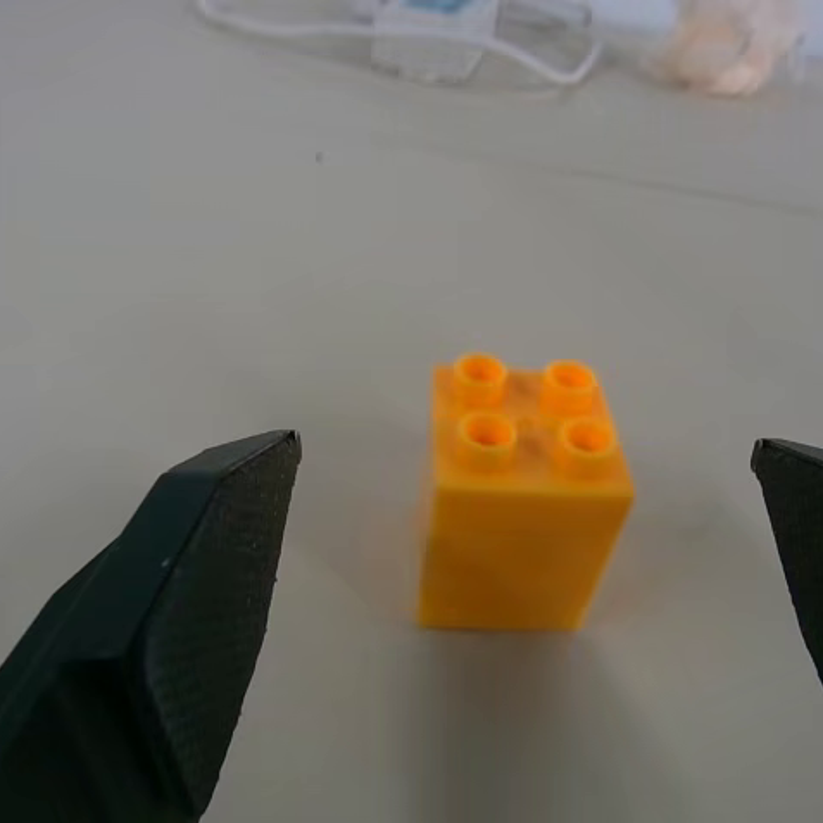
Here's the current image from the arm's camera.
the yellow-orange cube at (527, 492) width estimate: 3 cm.
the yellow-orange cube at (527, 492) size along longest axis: 5 cm.
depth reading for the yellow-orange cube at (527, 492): 10 cm.
